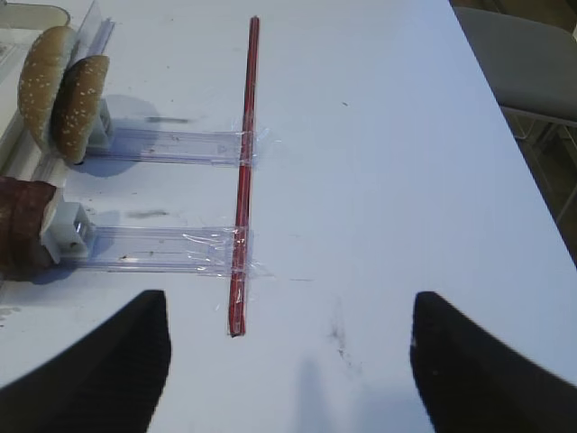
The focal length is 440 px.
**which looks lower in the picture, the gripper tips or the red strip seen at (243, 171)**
The gripper tips.

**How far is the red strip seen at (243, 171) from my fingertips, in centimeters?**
27.8 centimeters.

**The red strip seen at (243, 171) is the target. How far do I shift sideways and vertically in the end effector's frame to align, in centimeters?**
4.0 centimeters left, then 4.3 centimeters down.

